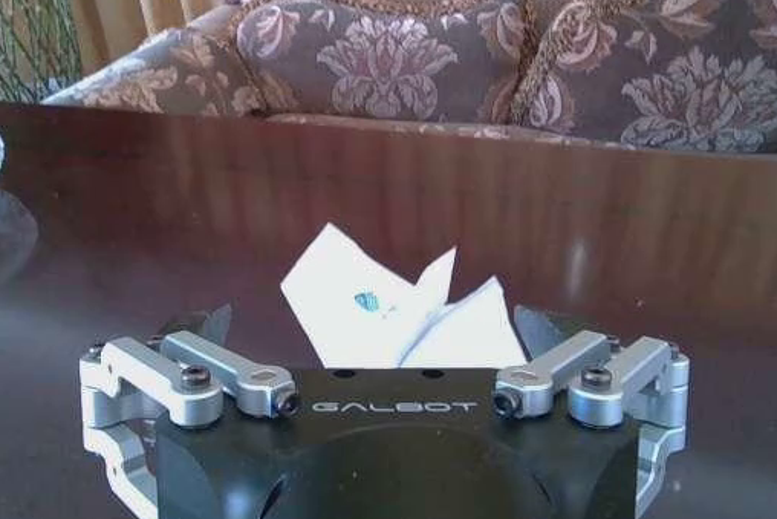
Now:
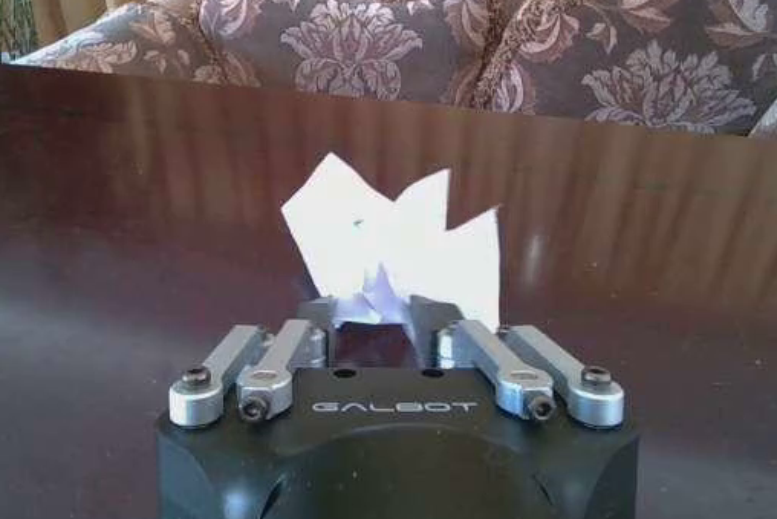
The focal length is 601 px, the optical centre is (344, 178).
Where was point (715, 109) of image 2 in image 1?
[763, 114]
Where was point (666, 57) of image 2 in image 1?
[709, 63]
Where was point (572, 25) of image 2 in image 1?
[610, 34]
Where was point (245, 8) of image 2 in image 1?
[281, 29]
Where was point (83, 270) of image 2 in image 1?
[146, 314]
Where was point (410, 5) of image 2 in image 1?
[444, 20]
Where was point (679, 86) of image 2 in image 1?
[724, 92]
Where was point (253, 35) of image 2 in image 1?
[289, 56]
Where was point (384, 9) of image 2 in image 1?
[418, 25]
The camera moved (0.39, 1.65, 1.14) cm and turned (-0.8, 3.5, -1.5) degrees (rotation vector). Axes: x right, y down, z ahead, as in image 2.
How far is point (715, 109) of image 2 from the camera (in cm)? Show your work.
In image 1: (763, 114)
Lens distortion: small
With the camera's turn undone = (763, 114) rotated by (0.8, -3.5, 1.5) degrees = (713, 118)
Disparity in y = 118 - 109 = 9 px, too small to triangulate
Depth: about 113.2 cm
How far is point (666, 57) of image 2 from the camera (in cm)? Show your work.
In image 1: (709, 63)
Lens distortion: small
With the camera's turn undone = (709, 63) rotated by (0.8, -3.5, 1.5) degrees = (664, 67)
Disparity in y = 67 - 57 = 10 px
Pixels from centre = 67 - 178 = -111 px
Depth = (focal length * move down - pixels from centre * move ahead) / disparity = (601 * 1.65 - (-111) * 1.14) / 10 = (991.65 - (-126.54)) / 10 = 1118.19 / 10 = 111.8 cm
